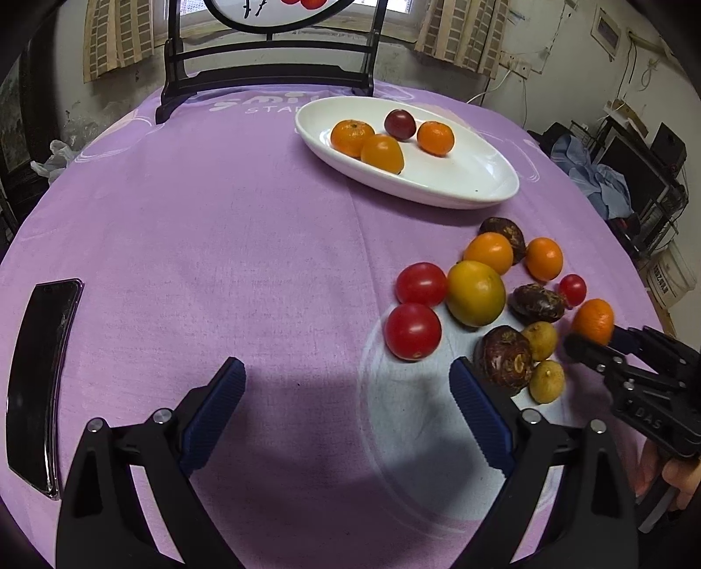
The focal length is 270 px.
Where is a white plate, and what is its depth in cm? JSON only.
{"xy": [473, 178], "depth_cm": 26.3}
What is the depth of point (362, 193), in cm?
21.6
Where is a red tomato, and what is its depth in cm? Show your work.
Position in the image: (412, 327)
Edges: (412, 303), (412, 360)
Span in pixels = 360 - 303 = 57 px
True span ≈ 2.9 cm
Depth = focal length * true span / span in pixels = 270 * 2.9 / 57 = 13.7 cm
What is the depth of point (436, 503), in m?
0.10
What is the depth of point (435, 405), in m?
0.13
